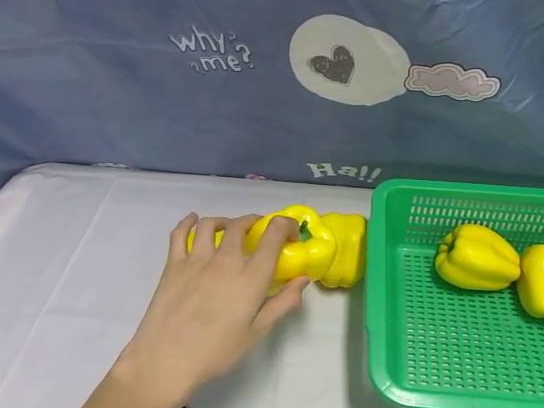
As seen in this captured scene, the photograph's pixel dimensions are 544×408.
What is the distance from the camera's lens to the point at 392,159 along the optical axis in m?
0.608

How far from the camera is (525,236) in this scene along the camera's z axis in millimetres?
559

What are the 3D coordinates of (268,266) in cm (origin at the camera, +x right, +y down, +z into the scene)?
(-0.1, 5.1, 36.1)

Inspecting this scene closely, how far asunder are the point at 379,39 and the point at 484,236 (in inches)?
10.60

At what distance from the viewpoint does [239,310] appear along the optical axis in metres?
0.343

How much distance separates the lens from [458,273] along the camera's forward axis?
0.531m

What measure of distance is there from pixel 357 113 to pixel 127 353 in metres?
0.357

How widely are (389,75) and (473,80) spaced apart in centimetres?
8.1

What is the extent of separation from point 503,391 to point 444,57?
1.223 feet

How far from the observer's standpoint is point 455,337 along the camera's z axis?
1.712 ft

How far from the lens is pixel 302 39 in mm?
455

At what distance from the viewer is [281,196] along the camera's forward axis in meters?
0.693

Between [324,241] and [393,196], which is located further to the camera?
[393,196]

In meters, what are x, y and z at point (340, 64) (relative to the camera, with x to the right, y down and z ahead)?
(0.070, -0.158, 0.472)

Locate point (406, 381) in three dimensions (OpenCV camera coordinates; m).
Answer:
(0.139, 0.200, 0.497)

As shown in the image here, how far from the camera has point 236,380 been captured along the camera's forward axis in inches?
20.34

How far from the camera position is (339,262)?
53.4cm

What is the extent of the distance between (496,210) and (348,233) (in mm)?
203

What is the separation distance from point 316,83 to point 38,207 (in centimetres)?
41.4

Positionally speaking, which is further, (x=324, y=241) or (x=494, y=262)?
(x=494, y=262)
